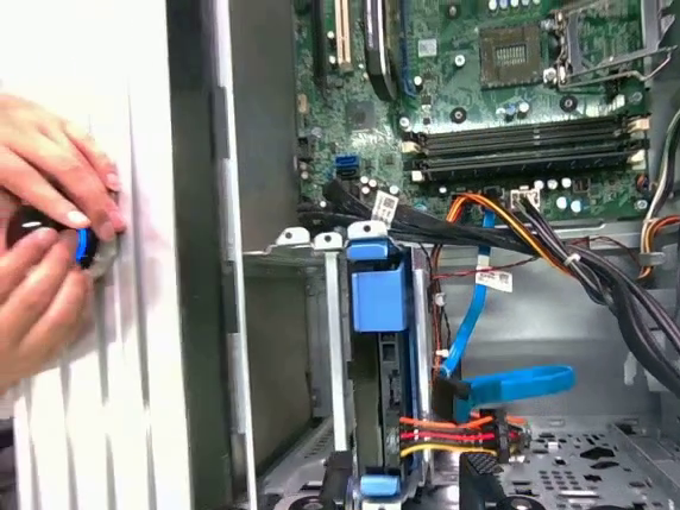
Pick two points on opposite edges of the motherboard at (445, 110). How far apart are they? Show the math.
Real size ≈ 24.7 cm
Opposite edges: (297, 110), (647, 110)
Size in pixels = 647 - 297 = 350 px
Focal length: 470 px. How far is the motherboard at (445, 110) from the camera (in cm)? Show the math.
Depth = focal length · real size / size in pixels = 470 · 24.7 / 350 = 33.2 cm
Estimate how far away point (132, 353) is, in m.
0.411
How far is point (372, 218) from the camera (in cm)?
28.6
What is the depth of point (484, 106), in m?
0.337
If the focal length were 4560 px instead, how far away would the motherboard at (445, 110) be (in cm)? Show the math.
Depth = focal length · real size / size in pixels = 4560 · 24.7 / 350 = 321.8 cm
